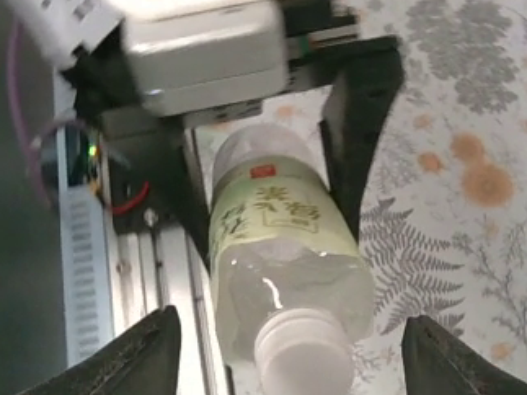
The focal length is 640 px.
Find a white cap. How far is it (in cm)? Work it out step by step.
Location: (304, 351)
Edge pixels: (255, 362), (353, 362)
Size in the image = 353 - 255 = 98 px
True size ≈ 3.0 cm
Distance = focal length × true size / size in the image = 640 × 3.0 / 98 = 19.6 cm
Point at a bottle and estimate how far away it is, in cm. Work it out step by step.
Location: (292, 288)
Edge pixels: (211, 277), (363, 262)
Size in the image = √((363 - 211)² + (277 - 262)²) = 153 px
True size ≈ 5.5 cm
Distance = focal length × true size / size in the image = 640 × 5.5 / 153 = 23.0 cm
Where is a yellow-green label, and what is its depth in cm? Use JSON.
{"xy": [271, 196], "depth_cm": 25.9}
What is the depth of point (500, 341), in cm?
52.8
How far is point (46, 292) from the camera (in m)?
0.56
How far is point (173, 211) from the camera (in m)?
0.28
